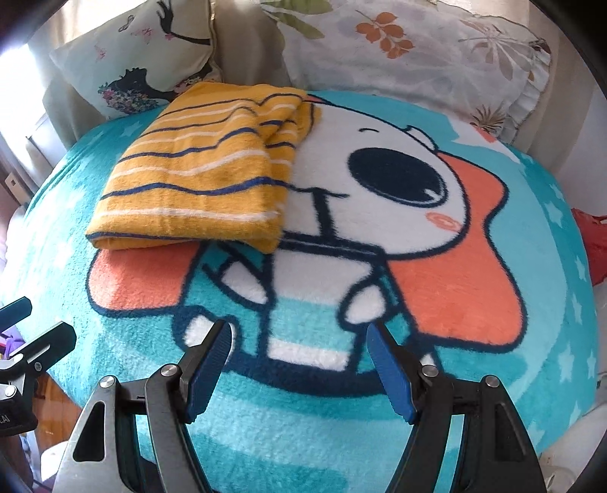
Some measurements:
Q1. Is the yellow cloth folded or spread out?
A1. The yellow cloth is folded.

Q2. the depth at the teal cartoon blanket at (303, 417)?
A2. 12.4 cm

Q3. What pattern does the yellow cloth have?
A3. Dark blue and whitish stripes

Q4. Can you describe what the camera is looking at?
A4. The camera looks down at a bed covered with a teal sheet or blanket showing a large cartoon animal. A yellow cloth lies on it, and two pillows with printed covers are at the far end. Dark gripper fingers reach in from the bottom of the view.

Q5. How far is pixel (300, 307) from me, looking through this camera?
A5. 15.9 cm

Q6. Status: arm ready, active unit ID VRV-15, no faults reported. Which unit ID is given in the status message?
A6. VRV-15

